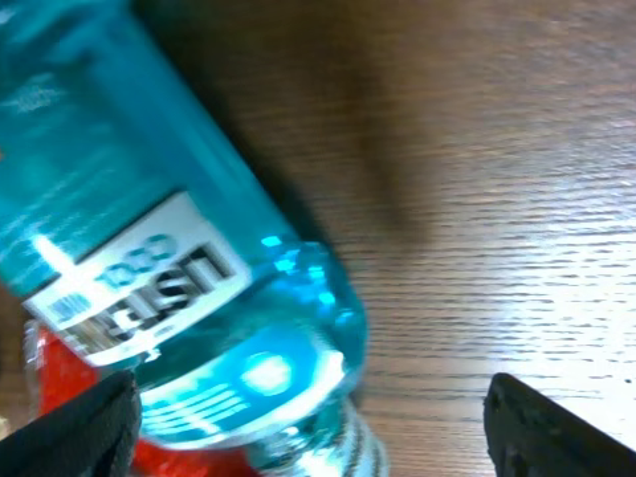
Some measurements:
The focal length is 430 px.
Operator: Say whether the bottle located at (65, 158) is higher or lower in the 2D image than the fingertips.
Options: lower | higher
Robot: higher
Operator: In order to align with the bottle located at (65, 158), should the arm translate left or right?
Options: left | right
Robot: left
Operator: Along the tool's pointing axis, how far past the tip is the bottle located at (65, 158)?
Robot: 1.3 centimeters
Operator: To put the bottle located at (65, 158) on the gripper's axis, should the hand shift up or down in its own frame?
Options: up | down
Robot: up
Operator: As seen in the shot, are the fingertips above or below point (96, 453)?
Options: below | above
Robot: above
